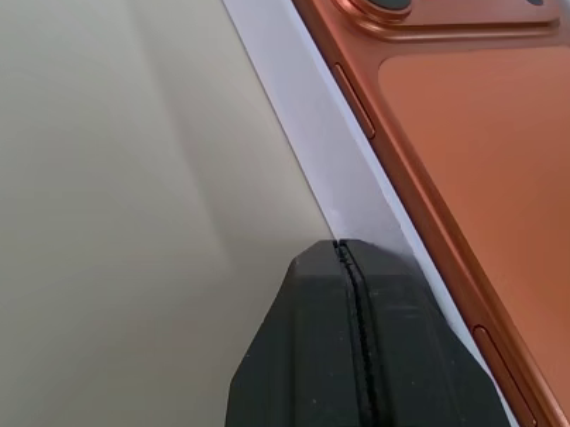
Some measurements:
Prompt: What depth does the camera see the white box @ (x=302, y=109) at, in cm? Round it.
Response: 11 cm

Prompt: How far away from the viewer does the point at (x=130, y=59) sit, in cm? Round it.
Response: 11 cm

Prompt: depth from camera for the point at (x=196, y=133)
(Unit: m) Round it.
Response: 0.11 m

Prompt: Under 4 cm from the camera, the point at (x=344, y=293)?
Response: no

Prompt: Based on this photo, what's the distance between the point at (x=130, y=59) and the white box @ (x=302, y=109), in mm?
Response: 36 mm

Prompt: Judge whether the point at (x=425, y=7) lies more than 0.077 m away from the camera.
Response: yes

